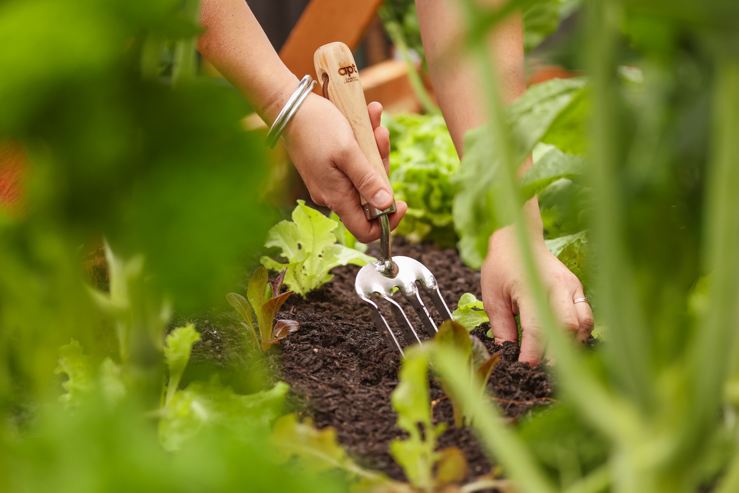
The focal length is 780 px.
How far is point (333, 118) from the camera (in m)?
0.657
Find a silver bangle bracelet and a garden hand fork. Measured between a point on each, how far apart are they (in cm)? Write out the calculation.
Silver bangle bracelet: pixel (290, 110), depth ≈ 64.1 cm
Garden hand fork: pixel (386, 266), depth ≈ 71.2 cm
Gap in the image plane ≈ 15.3 cm
Depth gap = 71.2 - 64.1 = 7.1 cm
Straight-line distance = √(gap in the image plane² + depth gap²) = √(15.3² + 7.1²) = 16.9 cm
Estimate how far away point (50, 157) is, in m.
0.362
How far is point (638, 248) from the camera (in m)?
0.380
